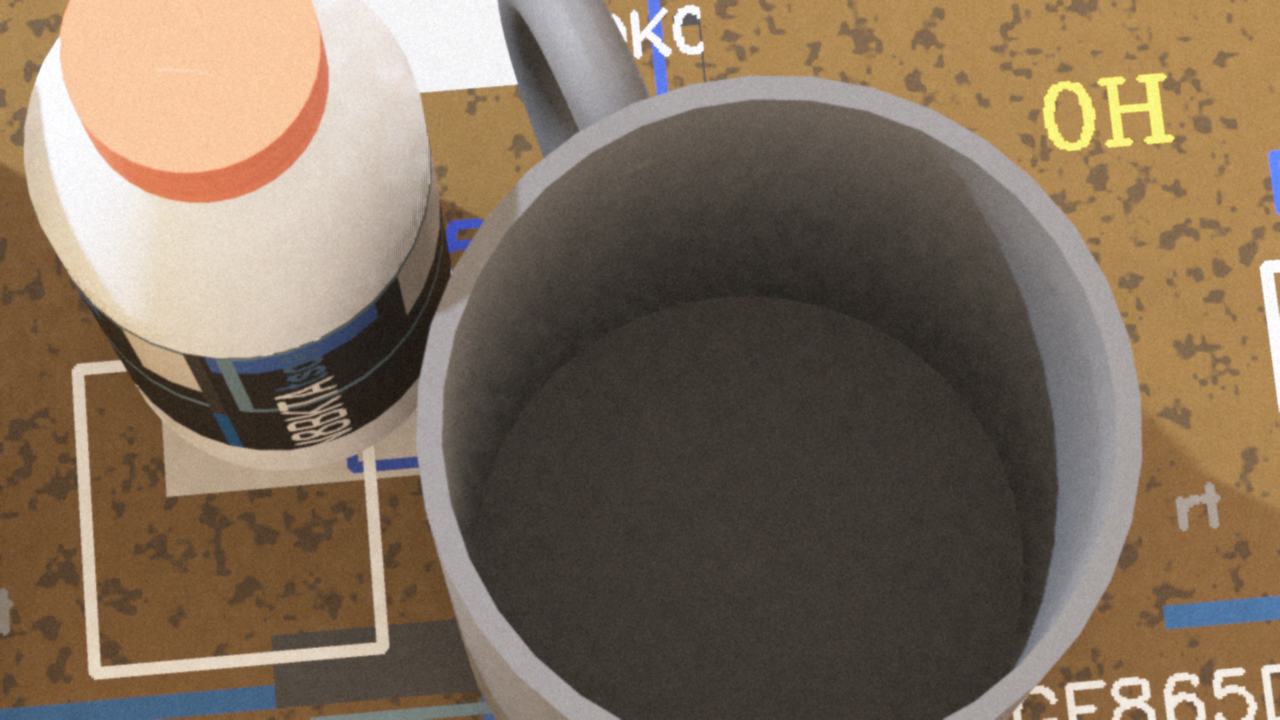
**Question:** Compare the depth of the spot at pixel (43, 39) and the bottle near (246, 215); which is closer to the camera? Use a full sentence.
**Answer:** Measured from the camera, the closer of the spot at pixel (43, 39) and the bottle near (246, 215) is the bottle near (246, 215).

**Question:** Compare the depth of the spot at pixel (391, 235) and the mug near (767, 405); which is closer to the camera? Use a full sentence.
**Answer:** Measured from the camera, the closer of the spot at pixel (391, 235) and the mug near (767, 405) is the spot at pixel (391, 235).

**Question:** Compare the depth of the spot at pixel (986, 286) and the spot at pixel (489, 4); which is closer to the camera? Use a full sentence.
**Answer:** Measured from the camera, the closer of the spot at pixel (986, 286) and the spot at pixel (489, 4) is the spot at pixel (986, 286).

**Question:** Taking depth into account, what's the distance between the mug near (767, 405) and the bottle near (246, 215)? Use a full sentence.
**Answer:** Between the mug near (767, 405) and the bottle near (246, 215), the distance is 4.7 inches.

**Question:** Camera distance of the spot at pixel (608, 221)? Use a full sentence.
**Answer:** The range from the camera to the spot at pixel (608, 221) is 18.2 inches.

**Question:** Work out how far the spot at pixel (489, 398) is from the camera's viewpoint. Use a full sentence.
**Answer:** The range from the camera to the spot at pixel (489, 398) is 19.0 inches.

